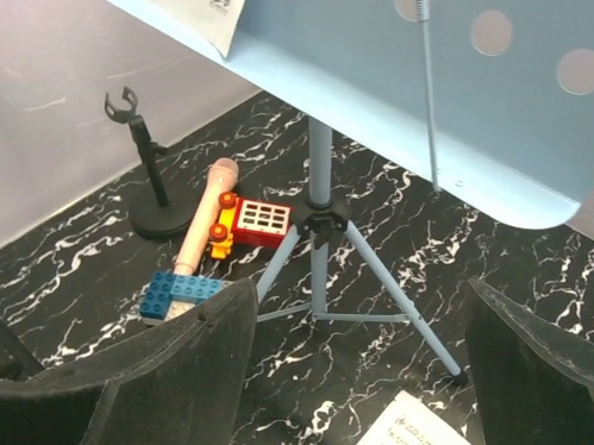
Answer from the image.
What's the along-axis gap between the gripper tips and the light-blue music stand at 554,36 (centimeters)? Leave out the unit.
10.8
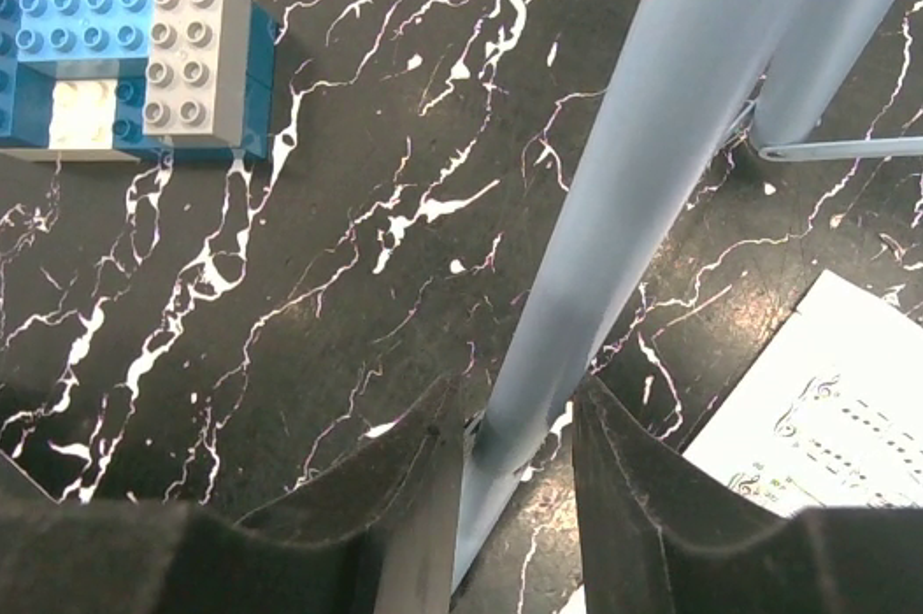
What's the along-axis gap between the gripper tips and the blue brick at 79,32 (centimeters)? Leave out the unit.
18.7
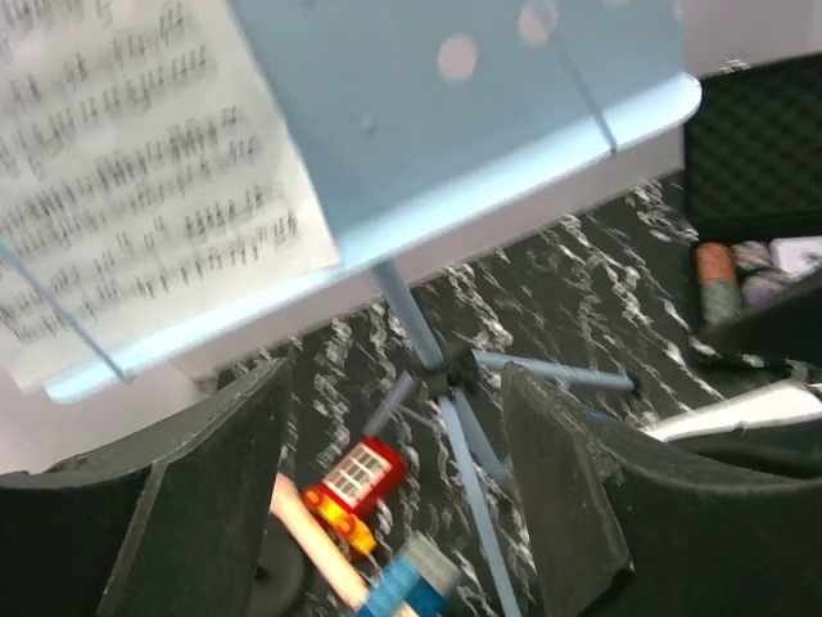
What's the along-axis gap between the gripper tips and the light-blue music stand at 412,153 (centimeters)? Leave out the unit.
15.5
